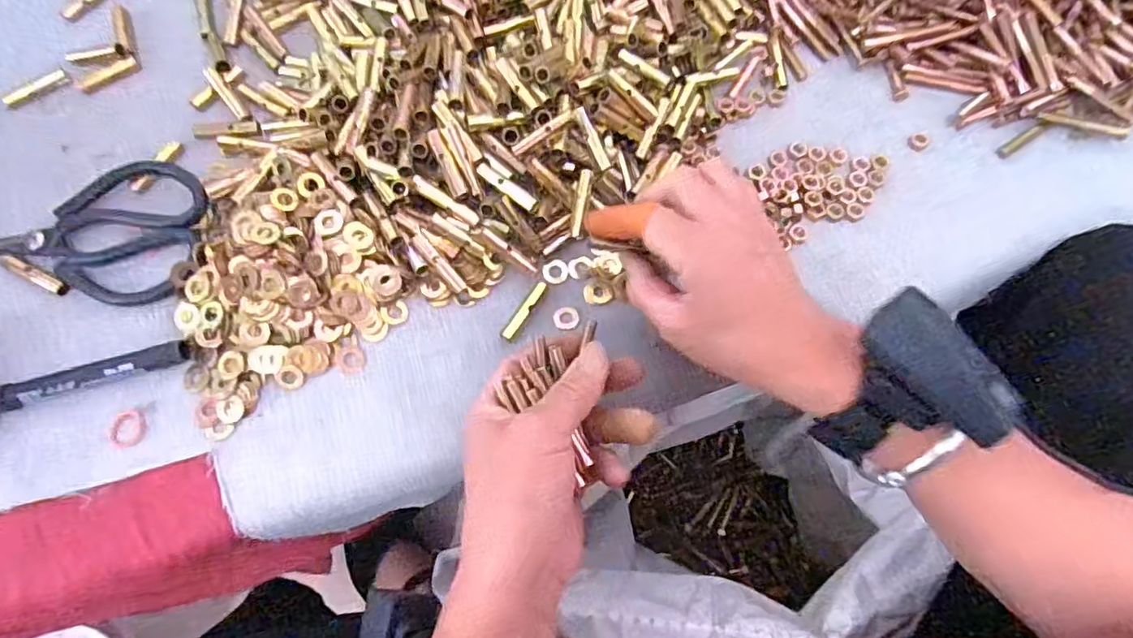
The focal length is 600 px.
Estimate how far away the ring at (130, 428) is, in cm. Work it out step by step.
Edge pixels: (127, 410), (127, 448)
Physical size ≈ 2.2 cm
Size in pixels = 448 − 410 = 38 px
Distance from the camera = focal length × physical size ÷ size in pixels = 600 × 2.2 ÷ 38 = 34.7 cm
